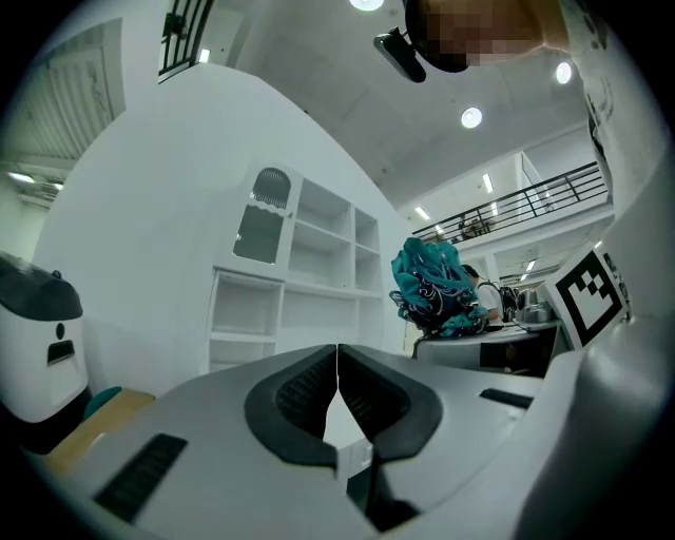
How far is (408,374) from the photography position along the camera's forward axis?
0.064m

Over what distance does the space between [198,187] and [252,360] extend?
3.434ft

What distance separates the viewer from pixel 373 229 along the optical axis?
1.300 metres

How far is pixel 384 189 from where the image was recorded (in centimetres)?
559.6

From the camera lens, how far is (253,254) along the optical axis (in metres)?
0.643

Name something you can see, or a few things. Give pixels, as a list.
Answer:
- umbrella (431,287)

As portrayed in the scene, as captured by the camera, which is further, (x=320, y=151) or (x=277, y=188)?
(x=320, y=151)

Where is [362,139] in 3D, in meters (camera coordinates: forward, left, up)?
(4.014, -0.759, 3.924)

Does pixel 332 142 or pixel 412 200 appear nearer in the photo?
pixel 332 142

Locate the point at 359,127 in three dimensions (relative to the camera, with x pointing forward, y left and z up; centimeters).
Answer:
(364.5, -62.8, 407.2)

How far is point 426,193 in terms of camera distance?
5086 millimetres

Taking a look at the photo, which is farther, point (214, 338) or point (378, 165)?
point (378, 165)

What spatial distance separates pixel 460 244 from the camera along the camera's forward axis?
409.2 cm

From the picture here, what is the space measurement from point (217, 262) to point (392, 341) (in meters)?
1.586

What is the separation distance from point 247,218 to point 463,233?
5.755 meters

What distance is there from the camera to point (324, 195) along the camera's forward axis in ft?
3.479

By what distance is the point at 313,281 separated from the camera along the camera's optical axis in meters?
1.101

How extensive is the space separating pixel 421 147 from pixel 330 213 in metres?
5.201
